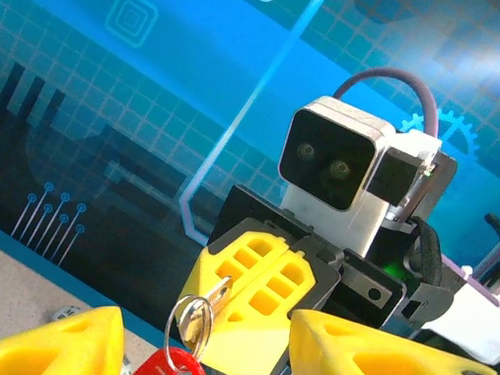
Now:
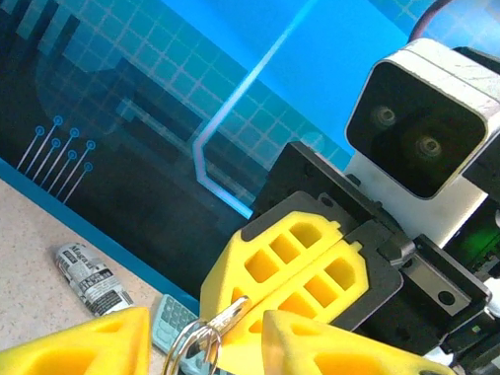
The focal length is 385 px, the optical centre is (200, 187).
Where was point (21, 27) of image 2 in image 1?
[10, 103]
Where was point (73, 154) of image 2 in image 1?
[65, 217]
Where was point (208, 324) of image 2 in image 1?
moved
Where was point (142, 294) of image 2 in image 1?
[139, 352]
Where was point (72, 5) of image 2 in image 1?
[57, 81]
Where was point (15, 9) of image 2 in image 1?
[4, 88]
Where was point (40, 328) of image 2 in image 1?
out of view
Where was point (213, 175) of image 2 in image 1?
[201, 227]
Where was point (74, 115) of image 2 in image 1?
[64, 181]
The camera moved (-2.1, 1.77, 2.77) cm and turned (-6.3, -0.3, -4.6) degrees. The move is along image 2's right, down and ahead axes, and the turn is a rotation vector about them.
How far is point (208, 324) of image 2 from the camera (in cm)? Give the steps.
Same point in image 1: it moved, so can't triangulate
Depth by eye ≈ 11.8 cm
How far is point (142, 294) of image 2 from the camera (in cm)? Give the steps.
Same point in image 1: (139, 352)
Lens distortion: small
Without the rotation = (139, 352) rotated by (6.3, 0.3, 4.6) degrees = (133, 299)
Disparity in x = 133 − 142 = -9 px, too small to triangulate
Depth by eye ≈ 68.6 cm
